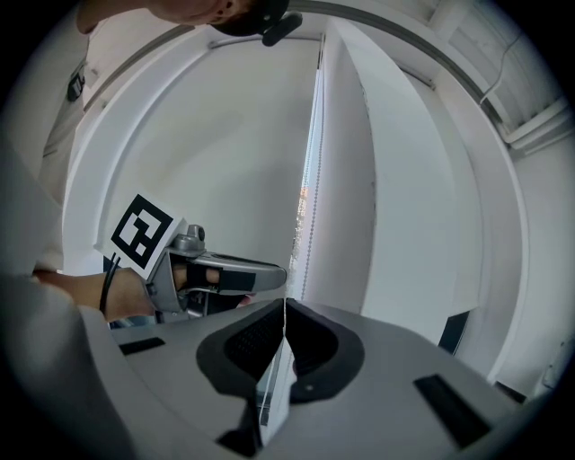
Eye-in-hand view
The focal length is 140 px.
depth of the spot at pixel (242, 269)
14 cm.
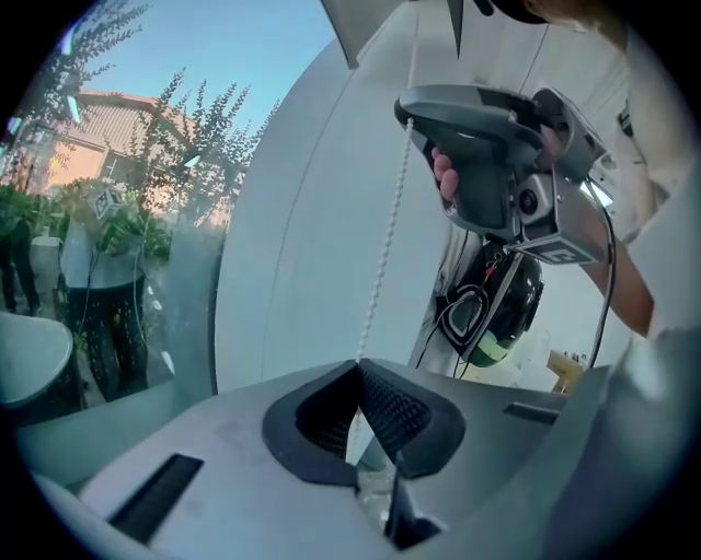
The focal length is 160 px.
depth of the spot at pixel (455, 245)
49 cm.
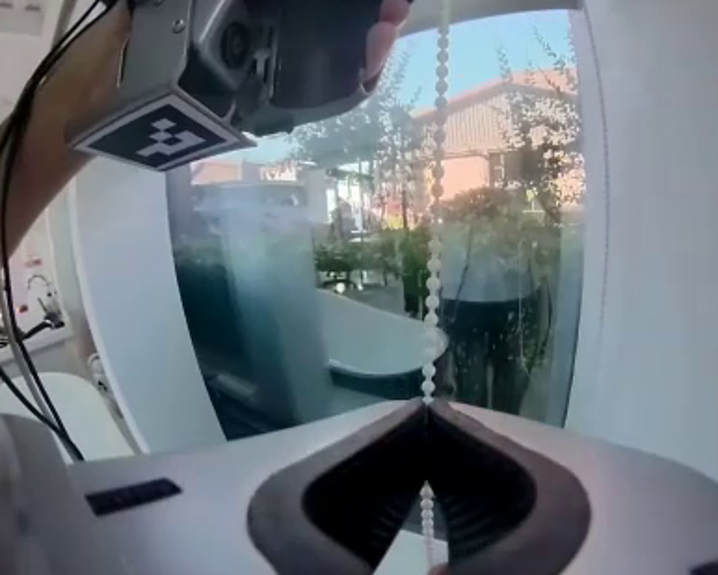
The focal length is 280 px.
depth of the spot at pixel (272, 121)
12 cm.
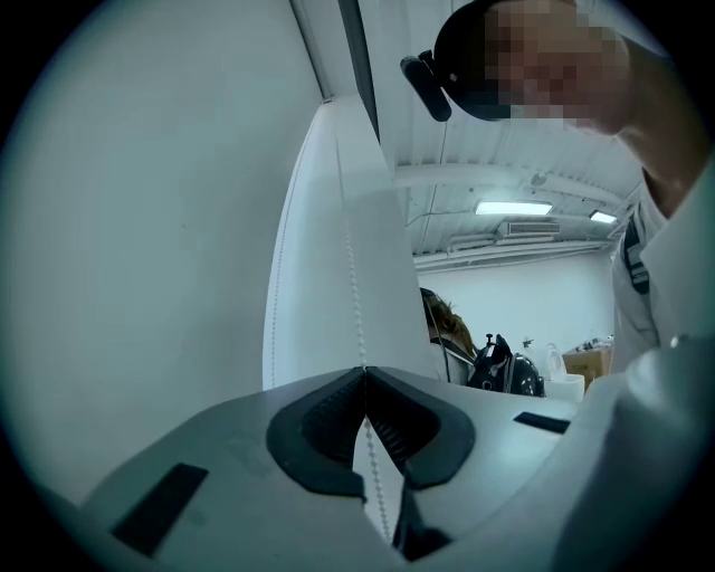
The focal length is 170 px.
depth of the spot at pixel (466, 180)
136 cm.
